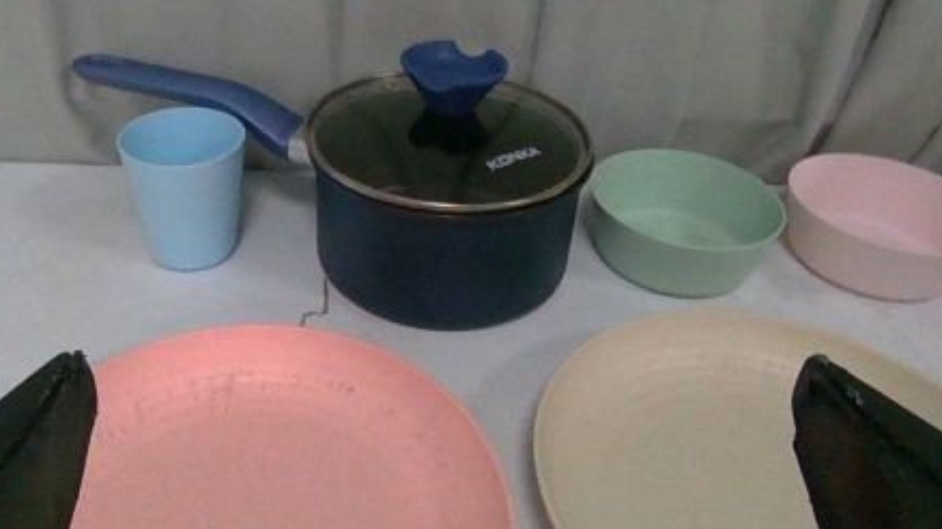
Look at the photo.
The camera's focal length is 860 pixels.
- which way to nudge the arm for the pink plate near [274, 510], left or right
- left
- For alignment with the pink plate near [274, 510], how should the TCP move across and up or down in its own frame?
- left by 0.042 meters / down by 0.254 meters
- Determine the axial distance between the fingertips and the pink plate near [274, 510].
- 0.184 meters
